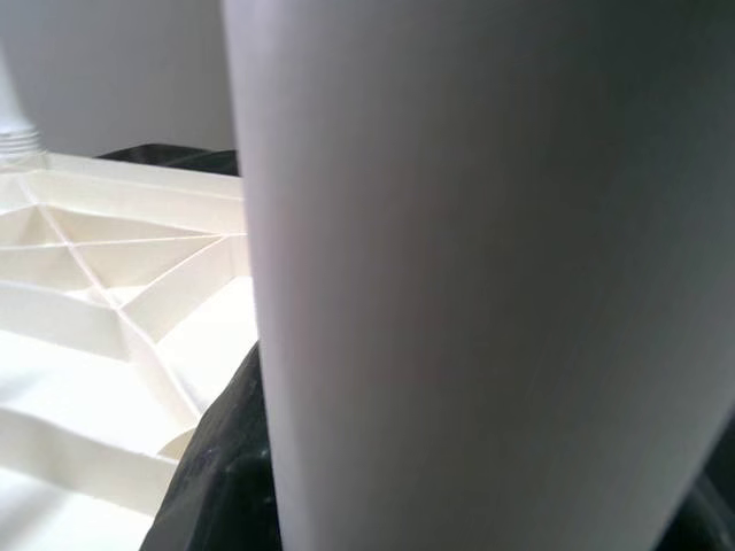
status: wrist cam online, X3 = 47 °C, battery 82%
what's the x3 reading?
47 °C
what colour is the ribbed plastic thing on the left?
it's a creamy off-white.
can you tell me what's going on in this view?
a big, blurry grey surface is right up close and blocks most of the view. on the left there's a cream plastic piece with raised ribs and a white post at its corner, in front of a plain grey background. some shiny black material shows around the edges.
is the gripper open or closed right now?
can't tell from this view
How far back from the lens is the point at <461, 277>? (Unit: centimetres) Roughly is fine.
5
